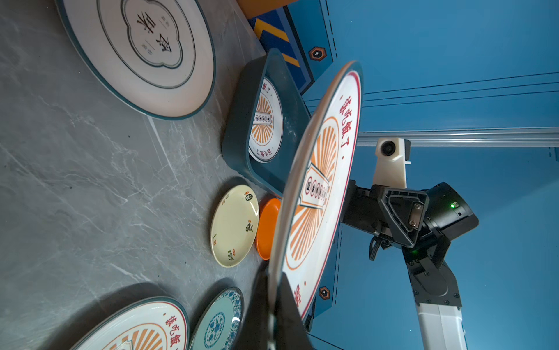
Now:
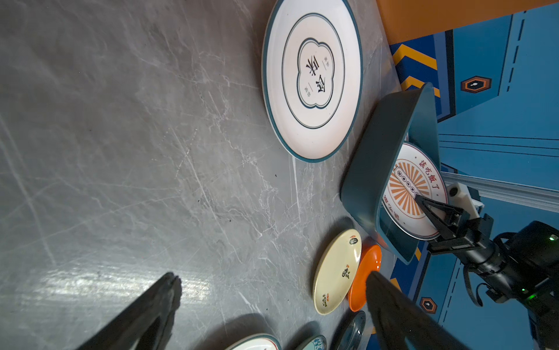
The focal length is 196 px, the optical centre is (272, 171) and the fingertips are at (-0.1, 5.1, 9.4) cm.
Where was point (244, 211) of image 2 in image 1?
[91, 175]
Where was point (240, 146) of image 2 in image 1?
[61, 103]
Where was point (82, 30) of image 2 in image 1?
out of view
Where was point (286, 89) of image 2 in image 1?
[113, 42]
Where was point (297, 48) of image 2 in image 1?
[118, 1]
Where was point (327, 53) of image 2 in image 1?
[164, 12]
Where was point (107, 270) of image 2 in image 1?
out of view
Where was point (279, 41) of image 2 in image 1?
out of view
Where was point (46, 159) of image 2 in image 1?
out of view
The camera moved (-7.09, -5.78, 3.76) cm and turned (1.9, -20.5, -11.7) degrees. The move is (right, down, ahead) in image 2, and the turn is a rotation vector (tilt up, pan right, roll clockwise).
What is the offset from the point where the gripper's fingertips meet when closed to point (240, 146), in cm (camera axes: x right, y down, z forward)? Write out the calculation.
Match in image 1: (61, 103)
Lens distortion: small
With the camera's turn undone = (61, 103) rotated by (-1.9, 20.5, 11.7) degrees = (187, 100)
Shift in x = 187 - 240 = -53 px
Pixels from centre = 187 - 272 = -85 px
Depth = (focal length * move right - pixels from centre * move ahead) / shift = (196 * (-7.09) - (-85) * 3.76) / (-53) = (-1389.64 - (-319.6)) / (-53) = -1070.04 / (-53) = 20.2 cm
Right of the camera ~ -3.3 cm
Down from the camera ~ -2.4 cm
Offset = (right, down, depth) - fingertips = (-3.3, -2.4, 20.2) - (-0.1, 5.1, 9.4) = (-3.2, -7.5, 10.8) cm
If I closed now, would that point be between the fingertips? no
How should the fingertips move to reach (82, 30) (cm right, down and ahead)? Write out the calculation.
Match in image 1: out of view, so can't triangulate
Estimated depth ~ 11.3 cm
Right of the camera ~ -11.0 cm
Down from the camera ~ -7.6 cm
Offset = (right, down, depth) - fingertips = (-11.0, -7.6, 11.3) - (-0.1, 5.1, 9.4) = (-10.9, -12.7, 1.9) cm
If I closed now, would that point be between the fingertips? no
